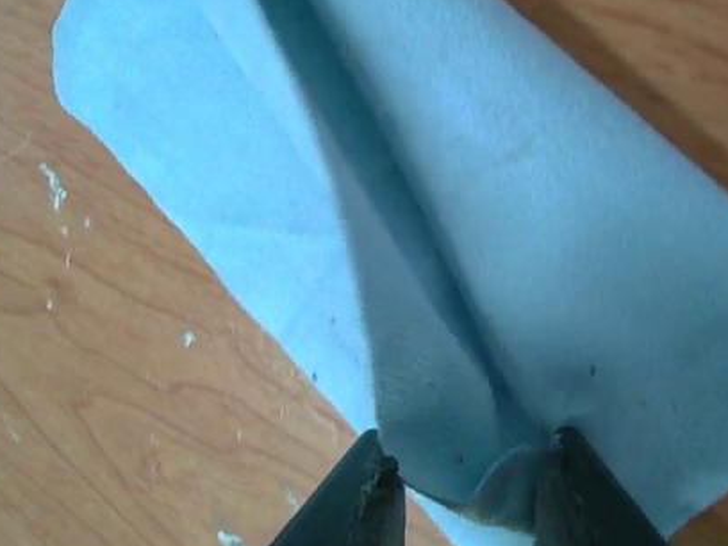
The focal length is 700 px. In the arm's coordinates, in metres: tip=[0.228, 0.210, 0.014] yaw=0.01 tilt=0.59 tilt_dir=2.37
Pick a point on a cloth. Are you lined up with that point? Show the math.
Cloth: pixel (489, 263)
Going straight down, the gripper lands at: (470, 454)
Error right in the image ≈ 0.002 m
Error up in the image ≈ 0.026 m
Image right, in the arm's axes = (cos(yaw), sin(yaw)) = (cos(0.01), sin(0.01)) = (1.000, 0.010)
Image up, in the arm's axes = (-sin(yaw), cos(yaw)) = (-0.010, 1.000)
Move = error right × image right + error up × image up = 0.002 × (1.000, 0.010) + 0.026 × (-0.010, 1.000) = (0.002, 0.026) m
Goal = tip + move = (0.228, 0.210) + (0.002, 0.026) = (0.230, 0.236) m
Distance to move = √(0.002² + 0.026²) = 0.026 m
Lined up (within 0.02 m)? 0.026 ≥ 0.02, so no
